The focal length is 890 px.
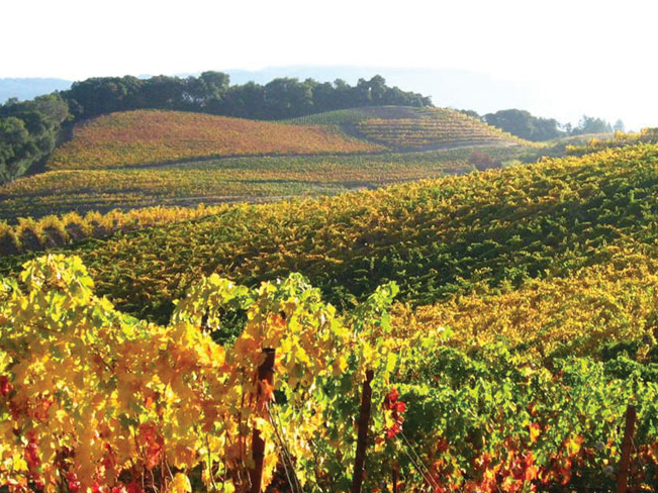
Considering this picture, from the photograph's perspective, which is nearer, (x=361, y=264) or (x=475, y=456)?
(x=475, y=456)

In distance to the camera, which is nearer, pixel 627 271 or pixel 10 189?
pixel 627 271

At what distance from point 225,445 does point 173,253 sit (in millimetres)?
37919

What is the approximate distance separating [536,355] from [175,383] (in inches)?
548

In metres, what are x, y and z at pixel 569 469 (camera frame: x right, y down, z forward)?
(3.70, 3.43, 13.57)

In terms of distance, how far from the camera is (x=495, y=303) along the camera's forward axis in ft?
98.1

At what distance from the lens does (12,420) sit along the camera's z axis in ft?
27.7

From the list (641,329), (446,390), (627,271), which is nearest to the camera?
(446,390)

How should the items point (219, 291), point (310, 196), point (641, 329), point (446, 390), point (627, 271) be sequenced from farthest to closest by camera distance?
point (310, 196), point (627, 271), point (641, 329), point (446, 390), point (219, 291)

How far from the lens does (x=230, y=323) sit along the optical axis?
2904cm

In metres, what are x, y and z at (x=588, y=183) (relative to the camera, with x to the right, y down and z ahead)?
(12.83, -3.12, 43.87)

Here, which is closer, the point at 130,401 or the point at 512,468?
the point at 130,401

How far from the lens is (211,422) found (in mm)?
7835

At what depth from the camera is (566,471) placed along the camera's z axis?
13509 mm

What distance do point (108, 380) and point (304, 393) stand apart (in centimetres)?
178

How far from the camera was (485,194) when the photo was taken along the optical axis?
45.8 meters

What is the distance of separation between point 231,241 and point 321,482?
3306 centimetres

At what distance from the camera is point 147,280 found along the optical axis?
40514mm

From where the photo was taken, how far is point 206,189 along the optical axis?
75.9m

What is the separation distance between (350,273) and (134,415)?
30.5 m

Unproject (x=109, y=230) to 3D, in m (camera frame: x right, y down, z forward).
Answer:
(-13.52, -0.96, 55.29)

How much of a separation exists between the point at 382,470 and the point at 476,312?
665 inches

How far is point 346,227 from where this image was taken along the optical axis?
1764 inches
